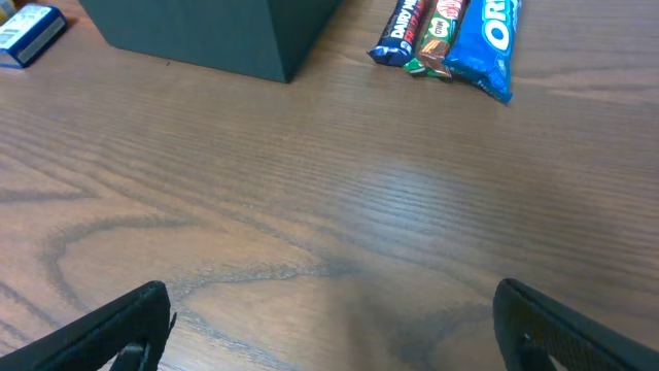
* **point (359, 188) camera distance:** 9.0 inches
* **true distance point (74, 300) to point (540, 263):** 10.9 inches
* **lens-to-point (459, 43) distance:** 10.1 inches
